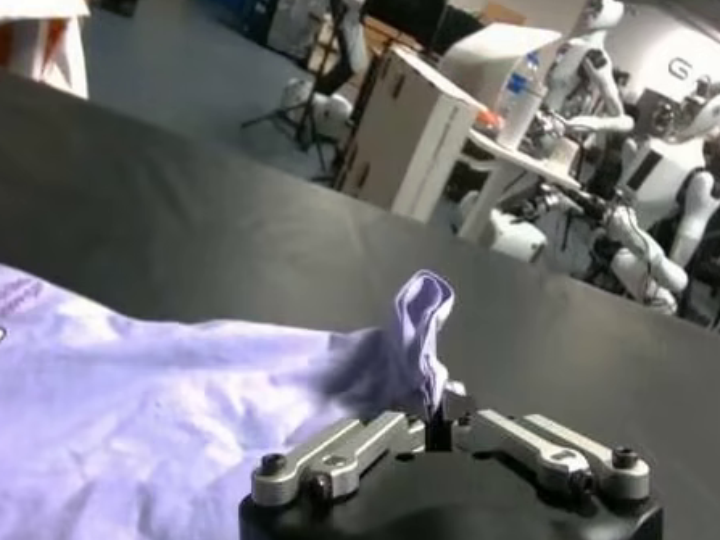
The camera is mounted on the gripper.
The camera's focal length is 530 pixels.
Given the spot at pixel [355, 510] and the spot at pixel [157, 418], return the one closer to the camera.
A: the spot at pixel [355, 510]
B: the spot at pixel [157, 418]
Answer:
A: the spot at pixel [355, 510]
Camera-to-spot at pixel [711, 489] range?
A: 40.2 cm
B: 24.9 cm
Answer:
A: 40.2 cm
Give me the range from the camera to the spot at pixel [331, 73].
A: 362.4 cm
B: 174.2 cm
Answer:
A: 362.4 cm
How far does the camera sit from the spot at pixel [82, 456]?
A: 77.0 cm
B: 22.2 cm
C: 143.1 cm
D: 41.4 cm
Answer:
B: 22.2 cm
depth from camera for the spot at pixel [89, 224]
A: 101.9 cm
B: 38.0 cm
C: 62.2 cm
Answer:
B: 38.0 cm
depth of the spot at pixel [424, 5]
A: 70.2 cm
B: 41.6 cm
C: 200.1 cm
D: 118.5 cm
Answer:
C: 200.1 cm
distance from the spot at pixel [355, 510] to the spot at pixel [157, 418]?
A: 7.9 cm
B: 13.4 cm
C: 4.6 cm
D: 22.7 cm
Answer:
B: 13.4 cm
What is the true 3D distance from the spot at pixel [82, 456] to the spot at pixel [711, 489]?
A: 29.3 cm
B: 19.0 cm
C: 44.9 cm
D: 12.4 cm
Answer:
C: 44.9 cm
